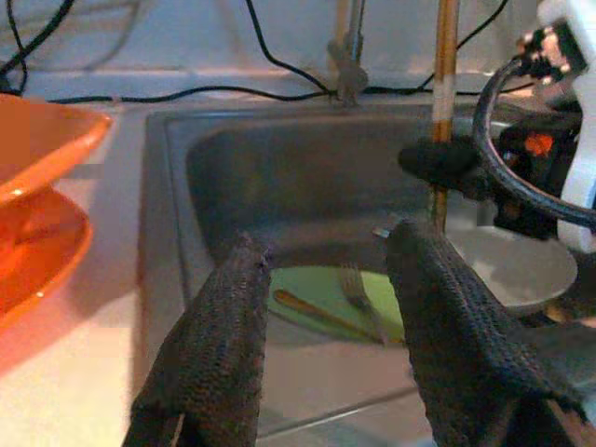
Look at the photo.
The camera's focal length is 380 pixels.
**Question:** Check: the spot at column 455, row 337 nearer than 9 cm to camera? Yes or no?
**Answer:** yes

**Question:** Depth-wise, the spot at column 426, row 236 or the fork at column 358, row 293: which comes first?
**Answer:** the spot at column 426, row 236

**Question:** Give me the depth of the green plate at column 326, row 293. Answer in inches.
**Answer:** 17.6 in

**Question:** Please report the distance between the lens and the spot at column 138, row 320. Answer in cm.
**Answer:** 17.3 cm

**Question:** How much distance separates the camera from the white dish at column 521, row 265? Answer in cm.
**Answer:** 46.6 cm

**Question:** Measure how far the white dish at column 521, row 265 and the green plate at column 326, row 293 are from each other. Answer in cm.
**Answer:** 25.1 cm

